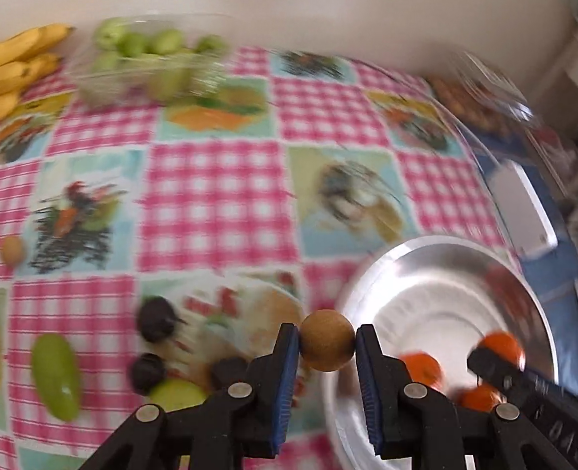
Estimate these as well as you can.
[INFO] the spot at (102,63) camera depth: 27 centimeters
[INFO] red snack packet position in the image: not in this picture
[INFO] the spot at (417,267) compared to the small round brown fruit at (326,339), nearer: the small round brown fruit at (326,339)
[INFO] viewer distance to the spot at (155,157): 25 centimeters
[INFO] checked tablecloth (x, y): (213,199)
